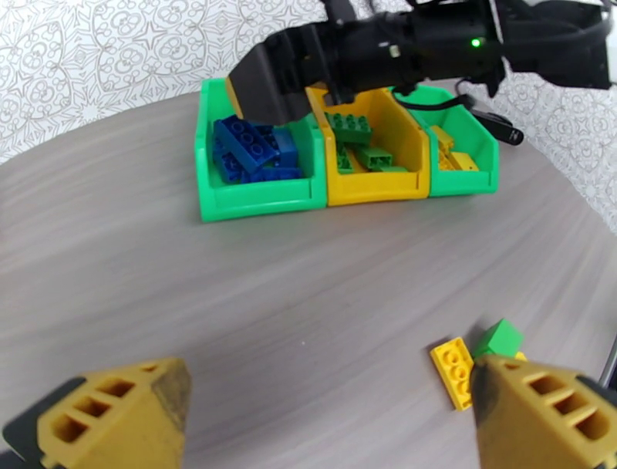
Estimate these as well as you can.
Q1. What is the depth value of the green brick @ (x=500, y=339)?
A1. Approx. 243 mm

Q2. camera to the loose yellow brick @ (x=453, y=372) distance pls
A2. Approx. 239 mm

Q3. Give me the depth of pixel (x=553, y=262).
A3. Approx. 359 mm

Q4. Depth of pixel (x=160, y=236) from the viewer?
A4. Approx. 289 mm

Q5. From the camera's point of view, how much farther is pixel (x=114, y=18) than pixel (x=416, y=391)?
A5. Approx. 80 mm

Q6. camera to pixel (x=170, y=286) distance pls
A6. Approx. 259 mm

Q7. How far apart are pixel (x=160, y=236) and the green brick @ (x=500, y=339) in real space, point to point?
A7. Approx. 338 mm

